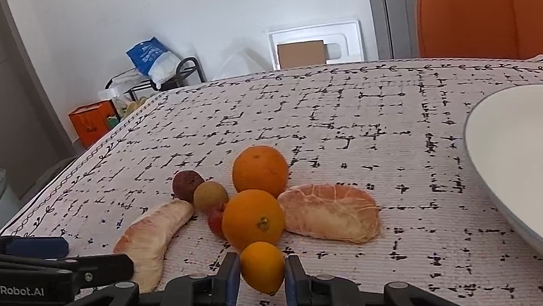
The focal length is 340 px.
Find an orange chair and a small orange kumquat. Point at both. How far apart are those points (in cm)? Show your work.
Orange chair: at (510, 3), depth ~ 48.6 cm
Small orange kumquat: at (262, 267), depth ~ 13.2 cm
Offset in the image plane ~ 64.0 cm
Depth offset = 48.6 - 13.2 = 35.4 cm
Distance = sqrt(offset in the image plane**2 + depth offset**2) = sqrt(64.0**2 + 35.4**2) = 73.1 cm
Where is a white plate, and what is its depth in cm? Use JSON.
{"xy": [528, 135], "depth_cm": 20.0}
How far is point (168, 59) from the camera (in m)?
1.797
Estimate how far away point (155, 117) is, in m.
0.463
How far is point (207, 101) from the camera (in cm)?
45.2
